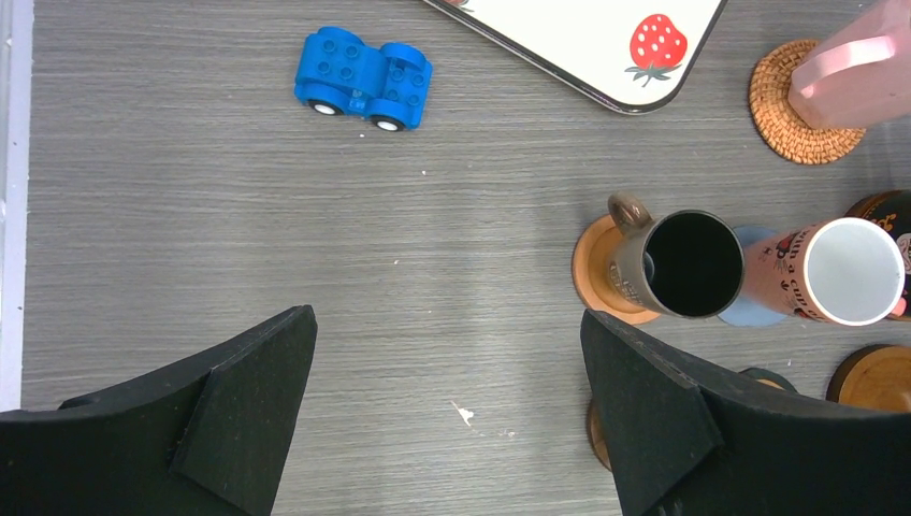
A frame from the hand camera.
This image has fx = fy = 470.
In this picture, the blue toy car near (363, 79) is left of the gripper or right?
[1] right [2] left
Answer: 2
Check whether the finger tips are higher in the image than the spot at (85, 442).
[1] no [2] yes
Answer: 2
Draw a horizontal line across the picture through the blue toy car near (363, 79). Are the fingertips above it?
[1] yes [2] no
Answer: 2
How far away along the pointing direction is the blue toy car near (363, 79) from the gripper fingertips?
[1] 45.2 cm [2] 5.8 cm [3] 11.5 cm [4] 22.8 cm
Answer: 4
